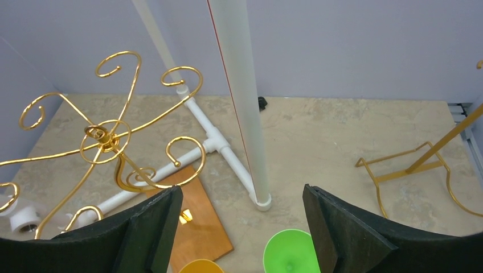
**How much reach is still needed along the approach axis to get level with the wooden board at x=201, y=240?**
Roughly 0.108 meters ahead of the tips.

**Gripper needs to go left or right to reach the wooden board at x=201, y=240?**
Left for the wooden board at x=201, y=240.

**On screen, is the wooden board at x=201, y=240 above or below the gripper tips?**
In the image, the wooden board at x=201, y=240 is below the gripper tips.

